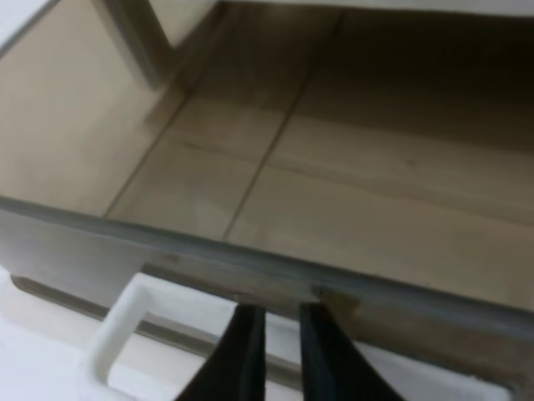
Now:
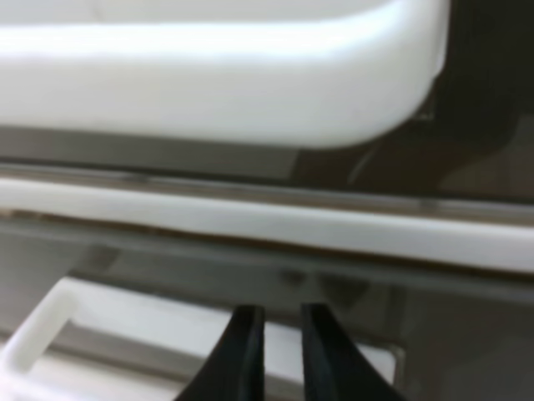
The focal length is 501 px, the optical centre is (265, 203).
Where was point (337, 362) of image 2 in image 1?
on the gripper
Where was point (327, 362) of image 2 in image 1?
on the gripper
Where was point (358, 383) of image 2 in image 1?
on the gripper
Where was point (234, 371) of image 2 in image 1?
on the gripper
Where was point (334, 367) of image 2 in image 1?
on the gripper
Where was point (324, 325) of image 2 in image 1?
on the gripper
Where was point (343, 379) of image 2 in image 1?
on the gripper
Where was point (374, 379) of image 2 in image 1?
on the gripper
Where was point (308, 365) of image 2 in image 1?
on the gripper
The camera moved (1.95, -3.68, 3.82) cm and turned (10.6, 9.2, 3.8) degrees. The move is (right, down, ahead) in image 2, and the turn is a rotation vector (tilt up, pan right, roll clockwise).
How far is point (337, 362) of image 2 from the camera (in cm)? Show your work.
Same point in image 1: it moves with the camera, so can't triangulate
Depth: about 8.8 cm
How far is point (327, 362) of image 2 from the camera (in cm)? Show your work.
Same point in image 1: it moves with the camera, so can't triangulate
Depth: about 8.8 cm
